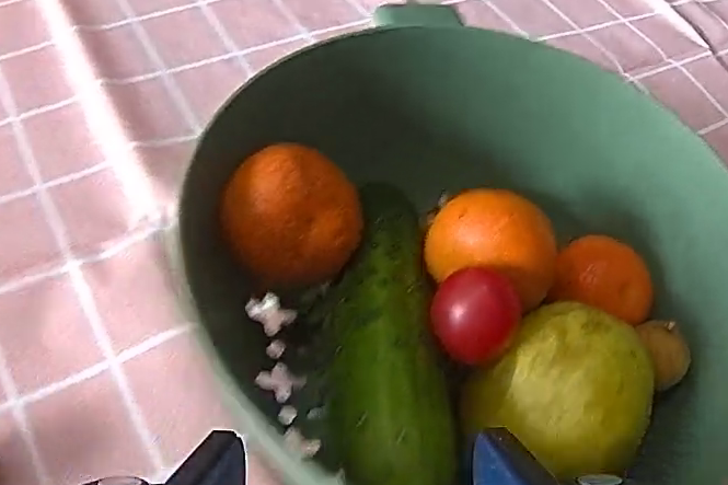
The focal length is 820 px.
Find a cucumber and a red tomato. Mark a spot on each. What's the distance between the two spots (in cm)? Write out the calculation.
Cucumber: pixel (390, 367), depth ≈ 22.4 cm
Red tomato: pixel (472, 314), depth ≈ 23.7 cm
Gap in the image plane ≈ 2.8 cm
Depth gap = 23.7 - 22.4 = 1.3 cm
Total distance = √(gap in the image plane² + depth gap²) = √(2.8² + 1.3²) = 3.1 cm
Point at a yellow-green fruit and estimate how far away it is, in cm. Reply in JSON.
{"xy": [563, 389], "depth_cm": 23.3}
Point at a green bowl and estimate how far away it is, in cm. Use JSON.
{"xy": [585, 115], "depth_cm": 30.4}
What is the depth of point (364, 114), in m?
0.30
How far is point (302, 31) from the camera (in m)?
0.41
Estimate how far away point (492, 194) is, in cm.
25.9
